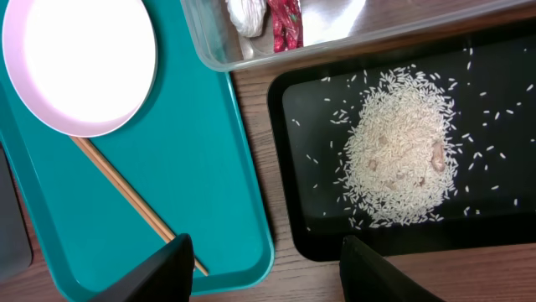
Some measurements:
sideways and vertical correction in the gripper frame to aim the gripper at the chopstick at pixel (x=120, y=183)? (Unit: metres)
left: 0.177 meters / down: 0.101 meters
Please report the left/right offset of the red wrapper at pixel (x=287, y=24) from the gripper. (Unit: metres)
right: 0.019 meters
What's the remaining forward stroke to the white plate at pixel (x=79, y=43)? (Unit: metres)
0.256 meters
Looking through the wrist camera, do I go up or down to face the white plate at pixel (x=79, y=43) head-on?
up
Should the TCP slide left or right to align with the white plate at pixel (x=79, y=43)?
left
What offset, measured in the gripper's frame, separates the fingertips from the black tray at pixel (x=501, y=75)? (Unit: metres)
right: 0.217 meters / up: 0.030 meters / forward: 0.186 meters
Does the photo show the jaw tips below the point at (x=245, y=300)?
no
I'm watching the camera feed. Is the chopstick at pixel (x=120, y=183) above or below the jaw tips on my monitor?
above
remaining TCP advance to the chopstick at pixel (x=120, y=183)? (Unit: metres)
0.207 meters
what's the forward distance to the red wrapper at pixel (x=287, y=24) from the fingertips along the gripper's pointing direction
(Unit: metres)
0.210 meters
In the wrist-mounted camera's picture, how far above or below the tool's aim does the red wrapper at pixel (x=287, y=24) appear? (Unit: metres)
up: 0.072 meters
